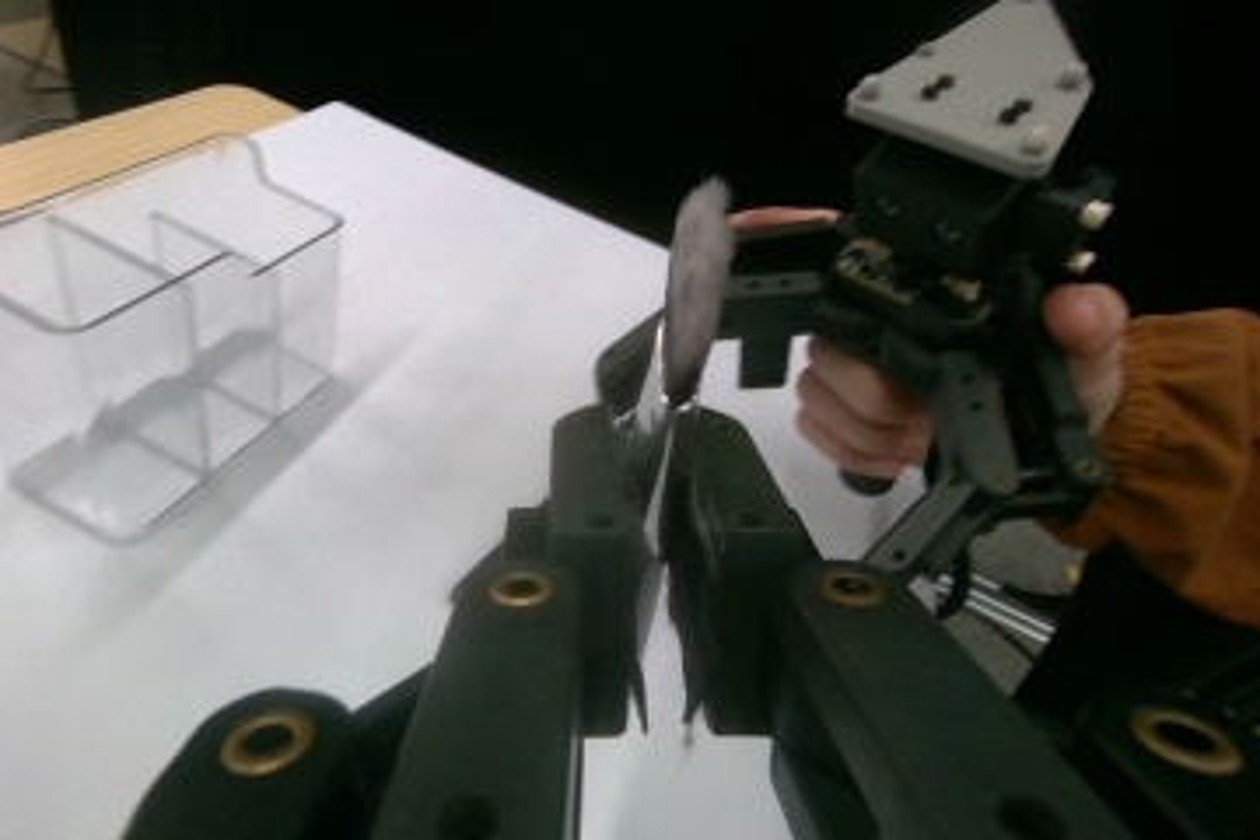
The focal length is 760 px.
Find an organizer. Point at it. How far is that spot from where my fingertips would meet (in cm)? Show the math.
Where the fingertips would meet: pixel (636, 471), depth: about 11.4 cm
Organizer: pixel (176, 383), depth: about 25.8 cm
Ahead = object depth - fingertip depth = 25.8 - 11.4 = 14.4 cm
Right of the fingertips: about -14.4 cm
Down from the fingertips: about -2.0 cm
Total distance = sqrt(ahead^2 + right^2 + down^2) = sqrt(14.4^2 + (-14.4)^2 + (-2.0)^2) = 20.5 cm
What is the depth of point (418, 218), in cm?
48.5
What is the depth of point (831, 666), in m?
0.060
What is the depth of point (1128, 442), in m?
0.294
